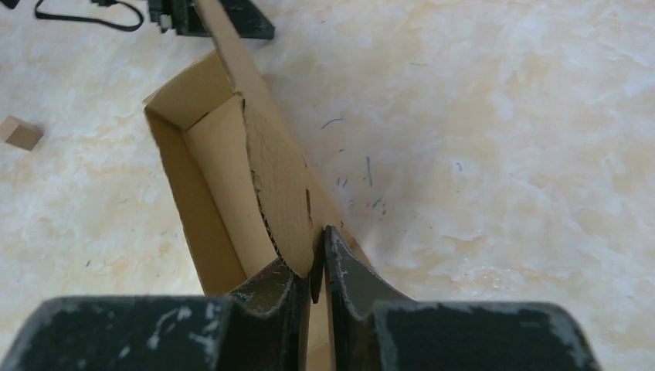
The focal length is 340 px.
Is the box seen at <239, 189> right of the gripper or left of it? Left.
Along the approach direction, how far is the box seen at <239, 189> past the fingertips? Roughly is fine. 10 centimeters.
